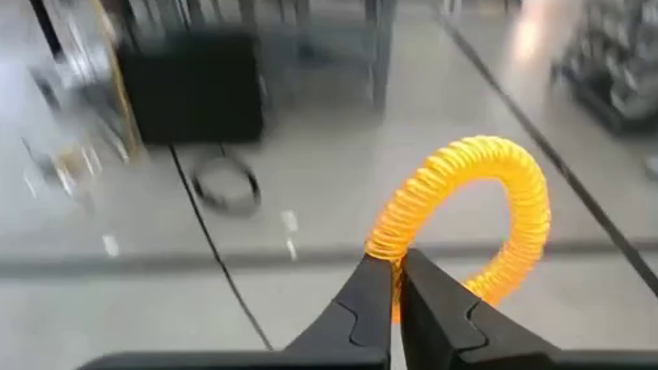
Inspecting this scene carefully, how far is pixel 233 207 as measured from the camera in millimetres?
1876

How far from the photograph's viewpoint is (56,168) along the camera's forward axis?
215.3 centimetres

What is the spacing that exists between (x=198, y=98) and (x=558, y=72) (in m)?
2.624

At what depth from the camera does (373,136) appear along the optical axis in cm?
248.0

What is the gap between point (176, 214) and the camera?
1917 millimetres

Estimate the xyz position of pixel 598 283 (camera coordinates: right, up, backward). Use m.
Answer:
(1.098, -0.400, -1.625)

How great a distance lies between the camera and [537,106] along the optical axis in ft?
9.409

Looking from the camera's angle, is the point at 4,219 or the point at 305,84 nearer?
the point at 4,219

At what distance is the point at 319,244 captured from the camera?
1.768 m

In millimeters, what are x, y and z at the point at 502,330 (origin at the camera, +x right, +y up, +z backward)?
(27, -22, -63)

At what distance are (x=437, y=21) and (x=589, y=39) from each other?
1.762 meters

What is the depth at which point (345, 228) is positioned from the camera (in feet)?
6.053

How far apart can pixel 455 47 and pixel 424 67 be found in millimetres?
592

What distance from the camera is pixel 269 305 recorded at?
59.79 inches

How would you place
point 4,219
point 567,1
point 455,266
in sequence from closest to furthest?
point 455,266
point 4,219
point 567,1

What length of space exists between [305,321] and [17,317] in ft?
3.226

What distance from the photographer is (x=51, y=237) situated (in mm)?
1795

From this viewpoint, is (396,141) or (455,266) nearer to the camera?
(455,266)

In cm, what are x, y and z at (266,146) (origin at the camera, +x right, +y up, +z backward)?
(-33.9, 21.0, -235.8)

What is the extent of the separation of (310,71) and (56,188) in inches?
71.10

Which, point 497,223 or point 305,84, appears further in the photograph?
point 305,84

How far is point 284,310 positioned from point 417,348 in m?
1.493

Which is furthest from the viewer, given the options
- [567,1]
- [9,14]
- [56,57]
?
[567,1]
